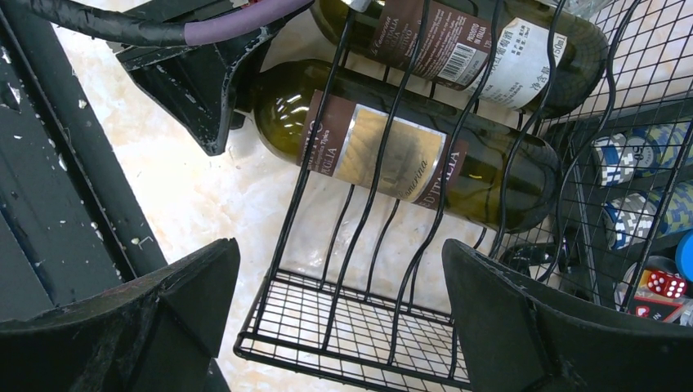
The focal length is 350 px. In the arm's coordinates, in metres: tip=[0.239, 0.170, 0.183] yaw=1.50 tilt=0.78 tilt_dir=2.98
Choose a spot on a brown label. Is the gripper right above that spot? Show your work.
Brown label: at (455, 44)
Where the gripper would land: (322, 203)
Error right in the image ≈ 0.086 m
Error up in the image ≈ 0.116 m
Image right, in the arm's axes = (cos(yaw), sin(yaw)) = (cos(1.50), sin(1.50)) = (0.071, 0.997)
Image up, in the arm's axes = (-sin(yaw), cos(yaw)) = (-0.997, 0.071)
Move = error right * image right + error up * image up = 0.086 * (0.071, 0.997) + 0.116 * (-0.997, 0.071) = (-0.110, 0.094) m
New position = tip + move = (0.239, 0.170) + (-0.110, 0.094) = (0.129, 0.264) m
Distance to move = sqrt((-0.110)^2 + 0.094^2) = 0.145 m
Lined up (within 0.02 m)? 0.145 >= 0.02, so no
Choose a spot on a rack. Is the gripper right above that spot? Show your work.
Rack: at (340, 334)
Where the gripper would land: (322, 203)
Error right in the image ≈ 0.017 m
Error up in the image ≈ -0.127 m
Image right, in the arm's axes = (cos(yaw), sin(yaw)) = (cos(1.50), sin(1.50)) = (0.071, 0.997)
Image up, in the arm's axes = (-sin(yaw), cos(yaw)) = (-0.997, 0.071)
Move = error right * image right + error up * image up = 0.017 * (0.071, 0.997) + (-0.127) * (-0.997, 0.071) = (0.128, 0.008) m
New position = tip + move = (0.239, 0.170) + (0.128, 0.008) = (0.367, 0.178) m
Distance to move = sqrt(0.128^2 + 0.008^2) = 0.128 m
Lined up (within 0.02 m)? 0.128 >= 0.02, so no
